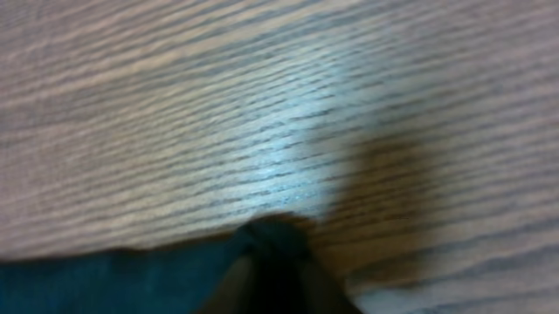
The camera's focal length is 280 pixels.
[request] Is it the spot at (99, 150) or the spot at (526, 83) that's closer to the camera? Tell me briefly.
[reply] The spot at (526, 83).
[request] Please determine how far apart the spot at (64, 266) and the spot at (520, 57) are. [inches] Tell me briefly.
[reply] Around 8 inches.
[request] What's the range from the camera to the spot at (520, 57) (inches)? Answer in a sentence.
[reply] That's 4 inches.
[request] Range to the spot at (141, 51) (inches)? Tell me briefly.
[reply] Maybe 5 inches.
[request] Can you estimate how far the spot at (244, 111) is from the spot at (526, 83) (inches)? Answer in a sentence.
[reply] That's roughly 4 inches.
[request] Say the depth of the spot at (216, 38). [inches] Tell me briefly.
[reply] Somewhere near 4 inches.
